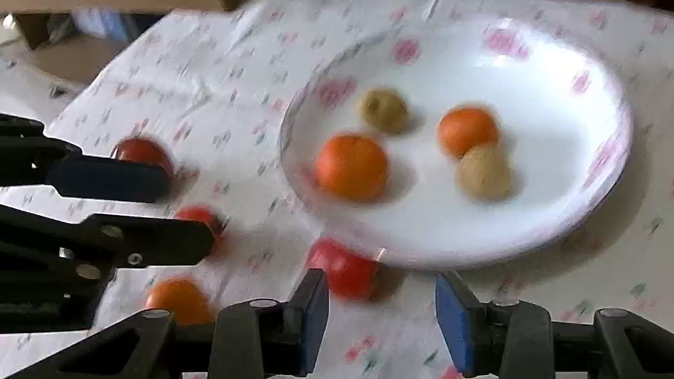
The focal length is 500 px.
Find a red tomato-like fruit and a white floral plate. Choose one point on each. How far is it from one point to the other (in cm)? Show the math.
Red tomato-like fruit: pixel (351, 274), depth ~ 20.7 cm
White floral plate: pixel (559, 103), depth ~ 26.5 cm
Offset across the image ~ 13.8 cm
Depth offset = 26.5 - 20.7 = 5.8 cm
Straight-line distance = sqrt(offset across the image**2 + depth offset**2) = sqrt(13.8**2 + 5.8**2) = 15.0 cm
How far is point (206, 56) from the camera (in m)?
0.40
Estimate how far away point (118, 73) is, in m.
0.40
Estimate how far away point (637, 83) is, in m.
0.28
